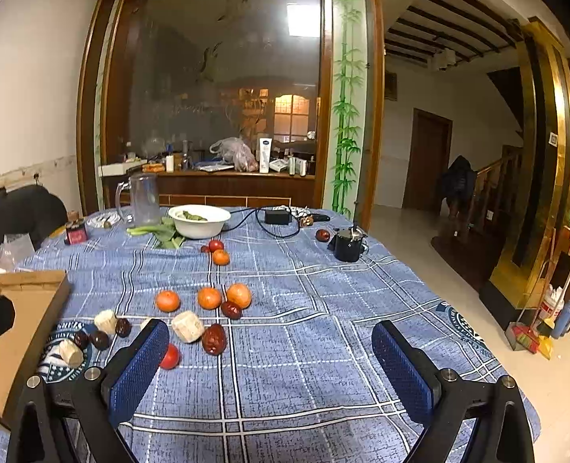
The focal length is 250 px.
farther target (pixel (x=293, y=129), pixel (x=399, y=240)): pixel (x=399, y=240)
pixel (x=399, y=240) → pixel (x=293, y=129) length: 2.26m
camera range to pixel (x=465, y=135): 3.75m
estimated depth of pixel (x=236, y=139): 1.13m
